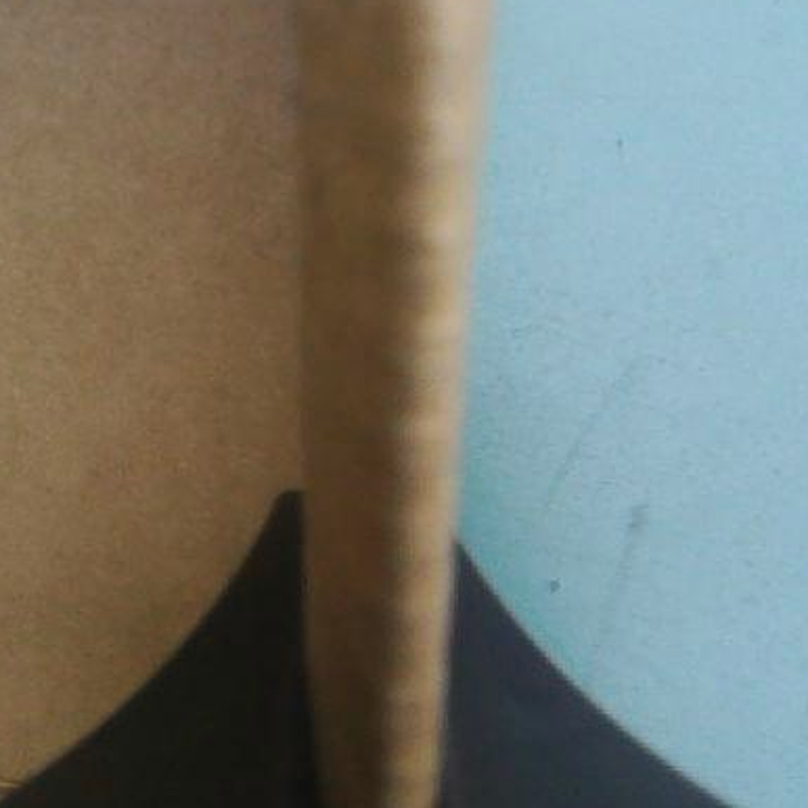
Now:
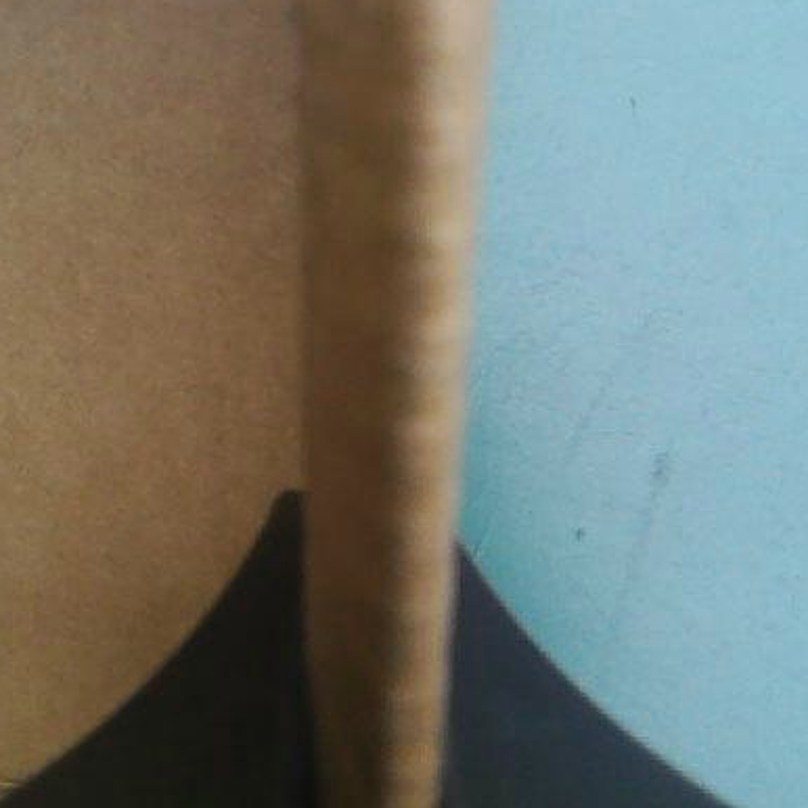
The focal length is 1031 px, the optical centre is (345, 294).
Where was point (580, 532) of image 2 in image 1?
[559, 584]
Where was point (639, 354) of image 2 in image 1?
[620, 403]
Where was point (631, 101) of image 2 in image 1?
[617, 143]
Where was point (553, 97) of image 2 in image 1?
[539, 137]
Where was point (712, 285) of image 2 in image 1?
[695, 334]
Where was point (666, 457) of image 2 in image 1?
[645, 509]
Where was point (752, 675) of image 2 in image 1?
[727, 733]
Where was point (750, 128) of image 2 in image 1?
[737, 174]
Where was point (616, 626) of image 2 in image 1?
[591, 681]
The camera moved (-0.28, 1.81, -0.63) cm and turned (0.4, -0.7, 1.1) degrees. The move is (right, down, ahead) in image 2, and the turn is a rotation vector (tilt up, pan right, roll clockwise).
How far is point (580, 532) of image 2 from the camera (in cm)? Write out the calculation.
Same point in image 1: (559, 584)
Lens distortion: small
Without the rotation = (559, 584) rotated by (-0.4, 0.7, -1.1) degrees = (578, 588)
Disparity in y = 588 - 532 = 56 px
Pixels from centre = 588 - 294 = 294 px
Depth = (focal length * move down - pixels from centre * move ahead) / disparity = (1031 * 1.81 - 294 * (-0.63)) / 56 = (1866.11 - (-185.22)) / 56 = 2051.33 / 56 = 36.6 cm
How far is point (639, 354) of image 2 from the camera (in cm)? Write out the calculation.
Same point in image 1: (620, 403)
Lens distortion: small
Without the rotation = (620, 403) rotated by (-0.4, 0.7, -1.1) degrees = (636, 405)
Disparity in y = 405 - 354 = 51 px
Pixels from centre = 405 - 294 = 111 px
Depth = (focal length * move down - pixels from centre * move ahead) / disparity = (1031 * 1.81 - 111 * (-0.63)) / 51 = (1866.11 - (-69.93)) / 51 = 1936.04 / 51 = 38.0 cm
